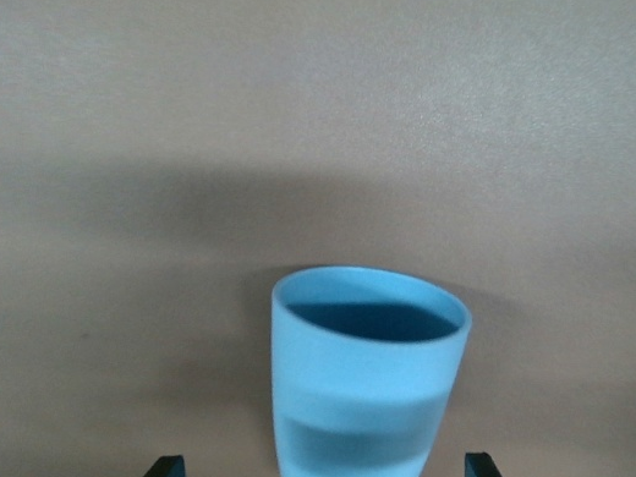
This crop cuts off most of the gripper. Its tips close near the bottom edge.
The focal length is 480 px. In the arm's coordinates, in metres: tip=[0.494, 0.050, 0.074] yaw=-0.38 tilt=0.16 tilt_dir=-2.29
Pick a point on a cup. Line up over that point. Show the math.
Cup: at (352, 437)
Where the gripper would land: (331, 435)
Error right in the picture ≈ 0.008 m
Error up in the picture ≈ 0.000 m
Picture right, in the arm's axes = (cos(yaw), sin(yaw)) = (cos(-0.38), sin(-0.38)) = (0.929, -0.371)
Picture up, in the arm's axes = (-sin(yaw), cos(yaw)) = (0.371, 0.929)
Move = error right * picture right + error up * picture up = 0.008 * (0.929, -0.371) + 0.000 * (0.371, 0.929) = (0.007, -0.003) m
New position = tip + move = (0.494, 0.050) + (0.007, -0.003) = (0.501, 0.047) m
Length of the move = sqrt(0.007^2 + (-0.003)^2) = 0.008 m
Lined up to begin with (within 0.02 m)? 0.008 < 0.02, so yes
